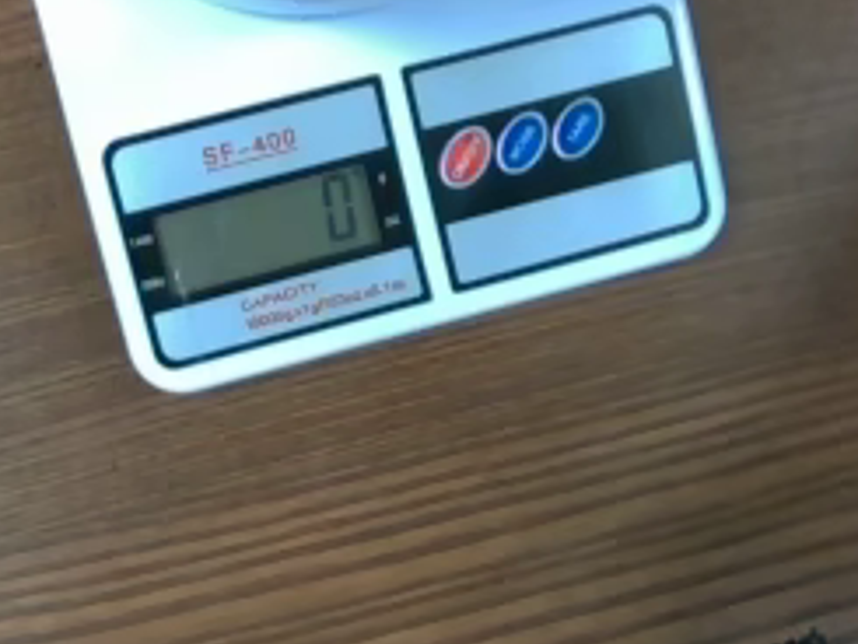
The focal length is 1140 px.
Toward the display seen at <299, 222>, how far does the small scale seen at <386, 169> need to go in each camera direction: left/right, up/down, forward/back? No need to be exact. left by 21 millimeters; down by 13 millimeters; back by 1 millimeter
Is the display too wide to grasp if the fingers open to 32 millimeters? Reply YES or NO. NO
